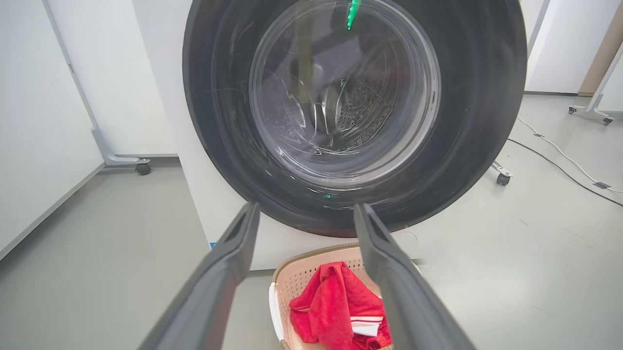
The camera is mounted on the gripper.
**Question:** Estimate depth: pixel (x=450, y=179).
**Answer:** Roughly 0.384 meters.

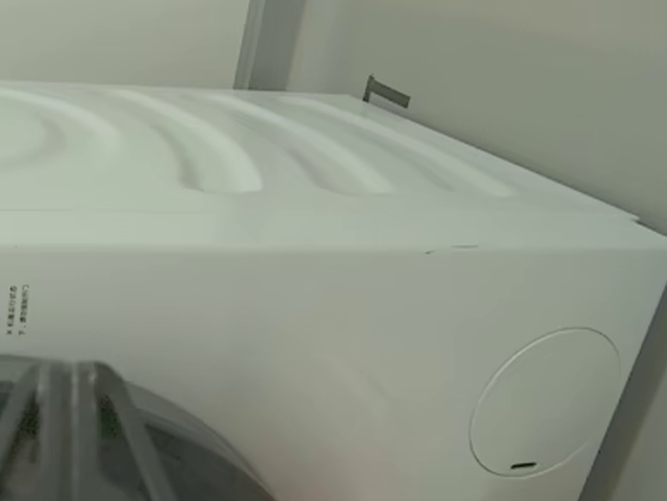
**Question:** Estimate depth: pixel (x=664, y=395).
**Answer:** Roughly 0.590 meters.

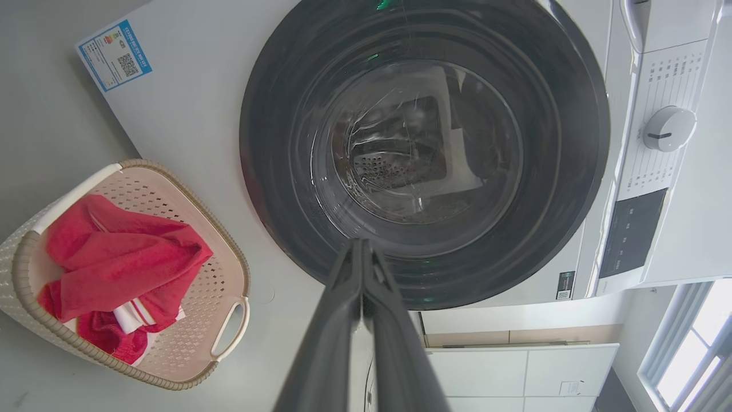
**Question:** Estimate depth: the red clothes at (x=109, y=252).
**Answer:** Roughly 0.319 meters.

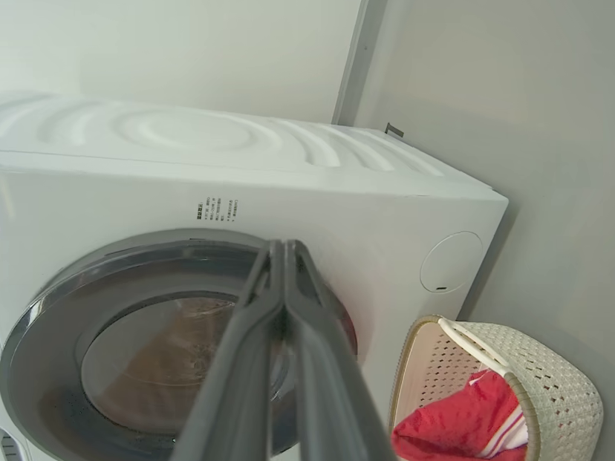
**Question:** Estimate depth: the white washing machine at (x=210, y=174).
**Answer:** Roughly 0.419 meters.

